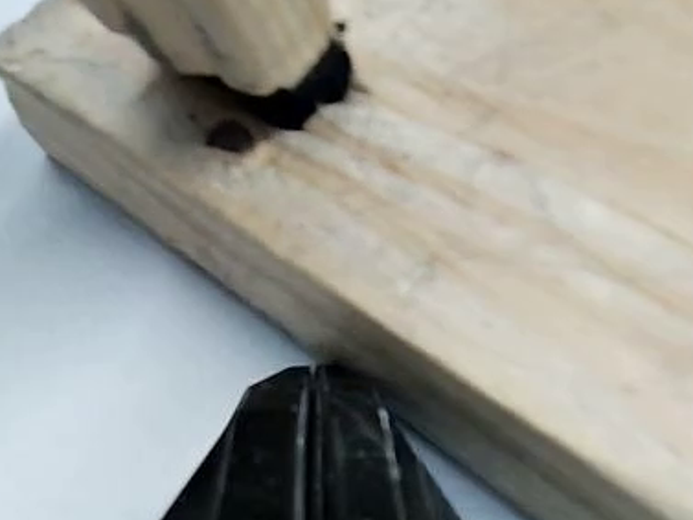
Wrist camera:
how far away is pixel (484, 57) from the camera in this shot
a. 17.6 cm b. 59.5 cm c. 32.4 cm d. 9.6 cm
d
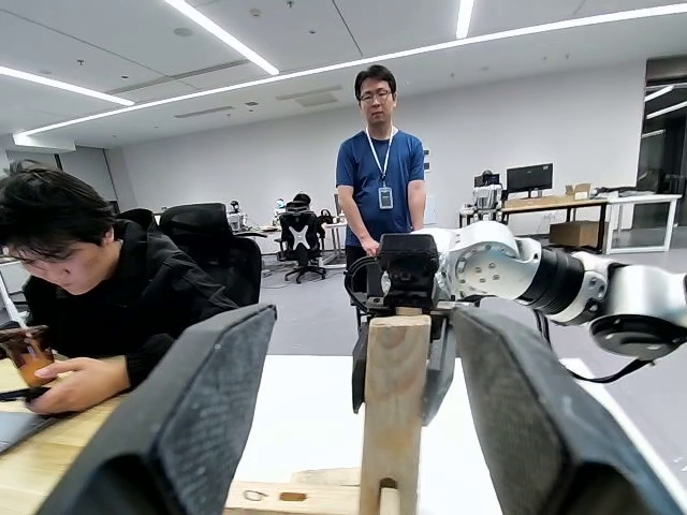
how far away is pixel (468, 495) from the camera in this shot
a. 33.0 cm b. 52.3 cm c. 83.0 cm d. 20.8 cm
a
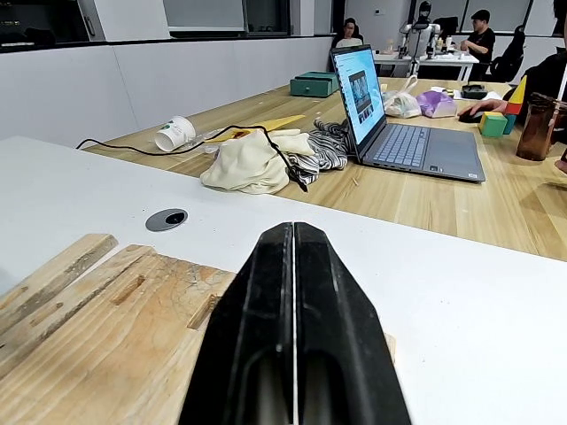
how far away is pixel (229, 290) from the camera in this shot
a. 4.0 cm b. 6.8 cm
b
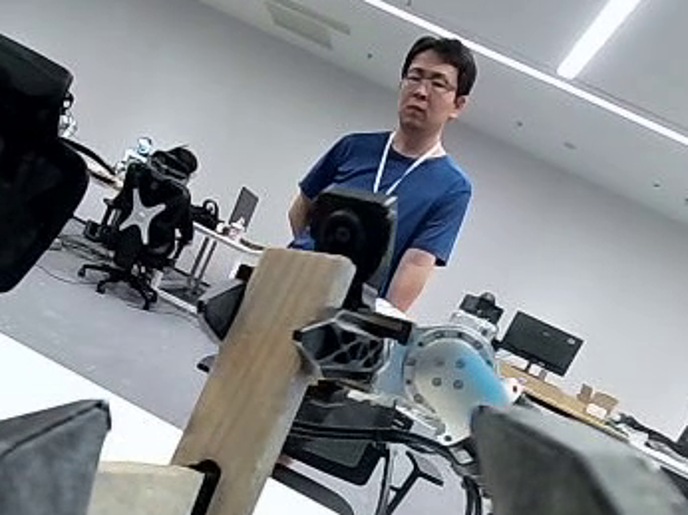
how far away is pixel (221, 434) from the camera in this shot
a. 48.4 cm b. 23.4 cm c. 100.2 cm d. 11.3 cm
b
